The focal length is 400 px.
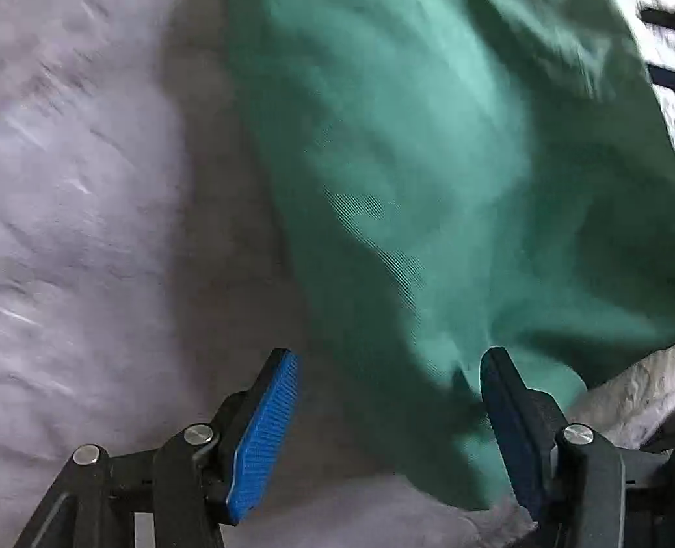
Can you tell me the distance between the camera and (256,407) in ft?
0.310

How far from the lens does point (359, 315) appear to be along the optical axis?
0.145 meters

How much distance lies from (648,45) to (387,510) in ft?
1.737

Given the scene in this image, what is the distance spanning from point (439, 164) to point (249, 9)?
116mm

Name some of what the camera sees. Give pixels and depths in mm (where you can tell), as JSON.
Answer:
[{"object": "green garment", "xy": [437, 147], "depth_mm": 150}, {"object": "pale bedcover", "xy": [28, 147]}]

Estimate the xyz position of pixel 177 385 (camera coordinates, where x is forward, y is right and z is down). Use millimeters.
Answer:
(161, -71, 49)

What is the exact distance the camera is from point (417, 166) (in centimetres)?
14.7

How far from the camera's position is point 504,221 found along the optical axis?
0.171 meters

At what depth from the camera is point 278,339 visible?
175mm

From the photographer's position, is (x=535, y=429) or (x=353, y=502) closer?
(x=535, y=429)

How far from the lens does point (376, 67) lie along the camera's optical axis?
0.147 metres

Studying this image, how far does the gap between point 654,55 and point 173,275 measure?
52.8cm

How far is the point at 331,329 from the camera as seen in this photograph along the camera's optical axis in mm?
156

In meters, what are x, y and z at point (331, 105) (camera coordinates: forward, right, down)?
(0.145, -0.003, -0.064)

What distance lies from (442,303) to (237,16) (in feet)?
0.539

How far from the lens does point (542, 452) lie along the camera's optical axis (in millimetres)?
72

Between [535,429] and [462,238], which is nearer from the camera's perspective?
[535,429]

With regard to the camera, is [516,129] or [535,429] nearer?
[535,429]
